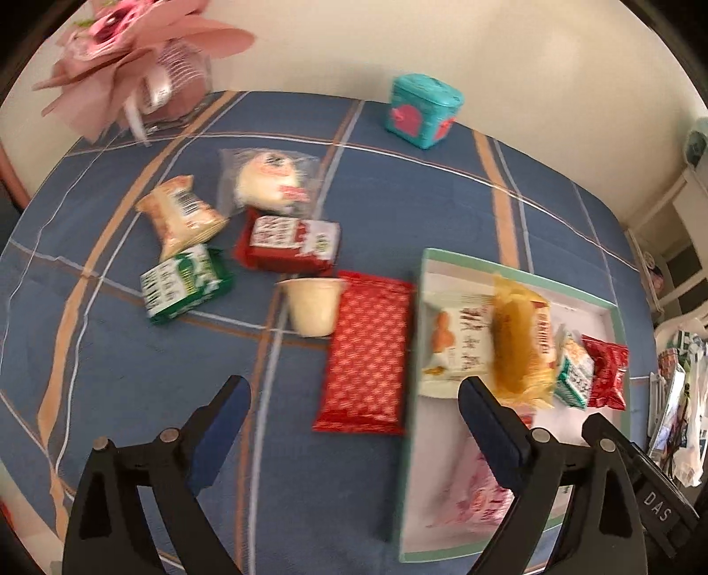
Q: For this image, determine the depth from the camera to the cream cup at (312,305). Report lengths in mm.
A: 174
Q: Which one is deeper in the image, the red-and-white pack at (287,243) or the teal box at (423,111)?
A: teal box
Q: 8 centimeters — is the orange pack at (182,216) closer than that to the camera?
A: no
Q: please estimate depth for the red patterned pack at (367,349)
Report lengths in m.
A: 0.185
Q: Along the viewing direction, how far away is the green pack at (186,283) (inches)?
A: 6.7
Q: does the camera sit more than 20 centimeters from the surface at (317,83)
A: yes
